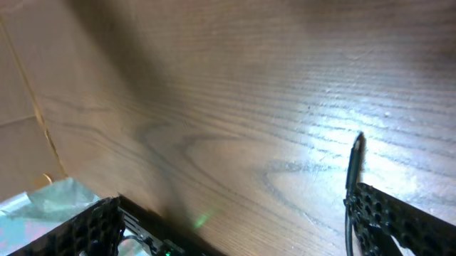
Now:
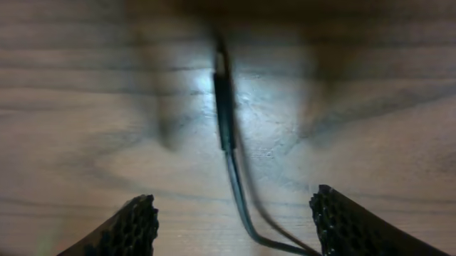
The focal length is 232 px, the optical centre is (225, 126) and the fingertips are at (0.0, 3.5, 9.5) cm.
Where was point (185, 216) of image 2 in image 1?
[302, 231]
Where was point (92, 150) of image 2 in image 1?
[270, 167]
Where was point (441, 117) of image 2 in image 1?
out of view
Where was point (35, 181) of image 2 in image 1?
[232, 175]
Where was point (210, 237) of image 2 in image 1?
out of view
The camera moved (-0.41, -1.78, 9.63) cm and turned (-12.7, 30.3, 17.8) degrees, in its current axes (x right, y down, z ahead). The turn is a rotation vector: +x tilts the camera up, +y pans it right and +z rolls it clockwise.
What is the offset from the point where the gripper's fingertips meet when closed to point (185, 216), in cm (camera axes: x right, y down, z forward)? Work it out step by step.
Match in image 1: (302, 231)
Lens distortion: small
Without the rotation = (302, 231) rotated by (12.7, -30.3, -17.8) degrees = (194, 163)
Disparity in y = 163 - 216 = -53 px
Pixels from centre = 163 - 126 = 37 px
Depth = (focal length · move down - pixels from centre · move ahead) / disparity = (232 · (-1.78) - 37 · 9.63) / (-53) = (-412.96 - 356.31) / (-53) = -769.27 / (-53) = 14.5 cm
Right of the camera = (x - centre x) · depth / focal length = (185 - 225) · 14.5 / 232 = -2.5 cm
Down from the camera = (y - centre y) · depth / focal length = (216 - 126) · 14.5 / 232 = 5.6 cm
Offset = (right, down, depth) - fingertips = (-2.5, 5.6, 14.5) - (0.0, 3.5, 9.5) = (-2.5, 2.1, 5.0) cm
Is that point where the fingertips would close? no
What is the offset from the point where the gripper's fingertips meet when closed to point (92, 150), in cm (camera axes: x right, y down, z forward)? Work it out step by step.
Match in image 1: (270, 167)
Lens distortion: small
Without the rotation = (270, 167) rotated by (12.7, -30.3, -17.8) degrees = (148, 119)
Disparity in x = 148 - 92 = 56 px
Pixels from centre = 148 - 225 = -77 px
Depth = (focal length · move right - pixels from centre · move ahead) / disparity = (232 · (-0.41) - (-77) · 9.63) / 56 = (-95.12 - (-741.51)) / 56 = 646.39 / 56 = 11.5 cm
Right of the camera = (x - centre x) · depth / focal length = (92 - 225) · 11.5 / 232 = -6.6 cm
Down from the camera = (y - centre y) · depth / focal length = (150 - 126) · 11.5 / 232 = 1.2 cm
Offset = (right, down, depth) - fingertips = (-6.6, 1.2, 11.5) - (0.0, 3.5, 9.5) = (-6.6, -2.3, 2.0) cm
Is that point where the fingertips would close? no
